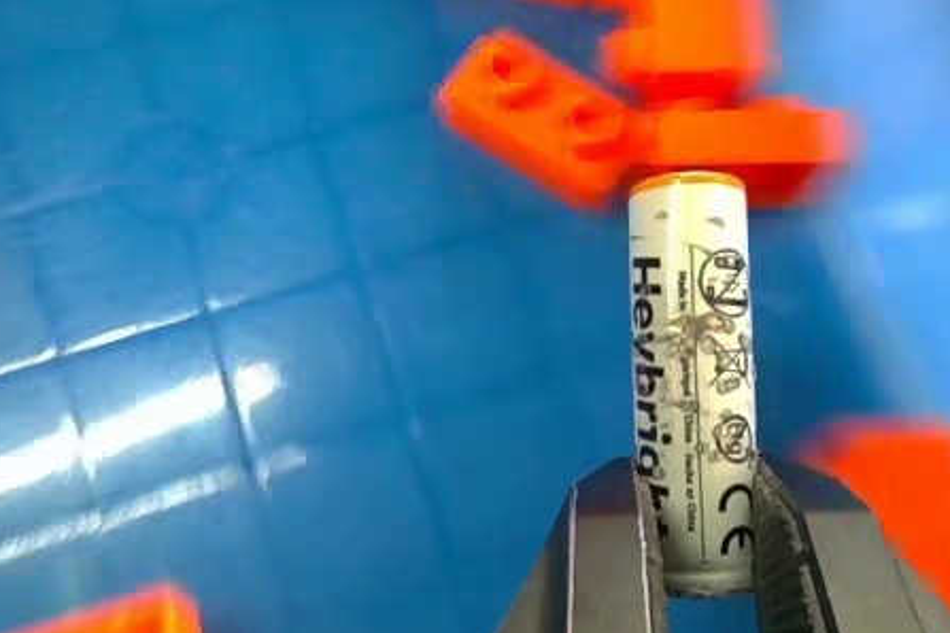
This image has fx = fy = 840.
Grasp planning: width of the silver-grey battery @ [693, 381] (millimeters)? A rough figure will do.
14 millimeters.
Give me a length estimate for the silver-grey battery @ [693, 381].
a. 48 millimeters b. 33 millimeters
a. 48 millimeters
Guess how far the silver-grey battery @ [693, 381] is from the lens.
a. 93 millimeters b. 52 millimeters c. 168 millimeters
a. 93 millimeters
